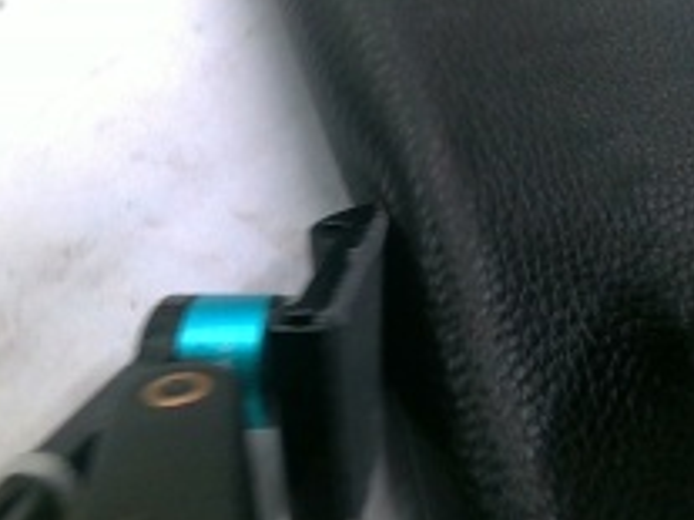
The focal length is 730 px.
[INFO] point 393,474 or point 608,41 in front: Point 393,474.
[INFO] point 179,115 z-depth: 12.3 centimeters.
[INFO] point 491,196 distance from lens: 9.4 centimeters.
